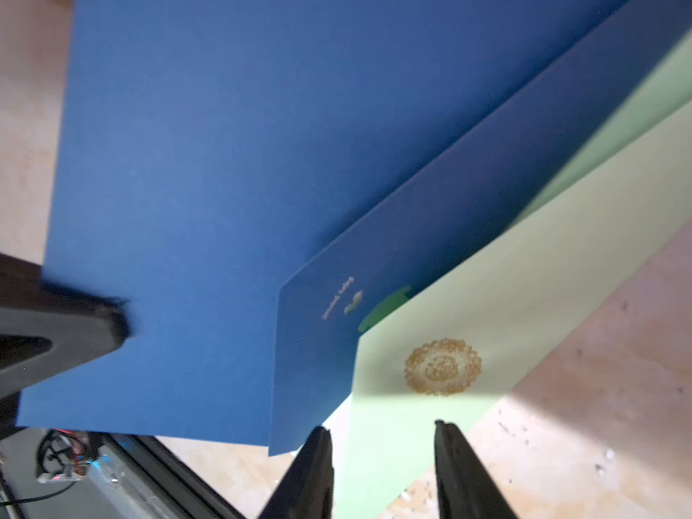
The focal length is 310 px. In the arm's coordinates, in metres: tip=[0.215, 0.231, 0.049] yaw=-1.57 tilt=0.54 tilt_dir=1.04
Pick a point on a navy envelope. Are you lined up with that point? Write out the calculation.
Navy envelope: at (251, 119)
Where the gripper would land: (418, 393)
Error right in the picture ≈ -0.028 m
Error up in the picture ≈ 0.086 m
Picture right, in the arm's axes = (cos(yaw), sin(yaw)) = (cos(-1.57), sin(-1.57)) = (0.001, -1.000)
Picture up, in the arm's axes = (-sin(yaw), cos(yaw)) = (1.000, 0.001)
Move = error right × picture right + error up × picture up = -0.028 × (0.001, -1.000) + 0.086 × (1.000, 0.001) = (0.086, 0.028) m
Target = tip + move = (0.215, 0.231) + (0.086, 0.028) = (0.301, 0.259) m
Length of the move = √(0.086² + 0.028²) = 0.090 m
Lined up (within 0.02 m)? 0.090 ≥ 0.02, so no
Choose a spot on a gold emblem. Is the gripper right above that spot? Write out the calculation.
Gold emblem: at (441, 371)
Where the gripper would land: (418, 393)
Error right in the picture ≈ 0.009 m
Error up in the picture ≈ 0.010 m
Picture right, in the arm's axes = (cos(yaw), sin(yaw)) = (cos(-1.57), sin(-1.57)) = (0.001, -1.000)
Picture up, in the arm's axes = (-sin(yaw), cos(yaw)) = (1.000, 0.001)
Move = error right × picture right + error up × picture up = 0.009 × (0.001, -1.000) + 0.010 × (1.000, 0.001) = (0.010, -0.009) m
Target = tip + move = (0.215, 0.231) + (0.010, -0.009) = (0.225, 0.222) m
Length of the move = √(0.010² + (-0.009)²) = 0.013 m
Lined up (within 0.02 m)? 0.013 < 0.02, so yes
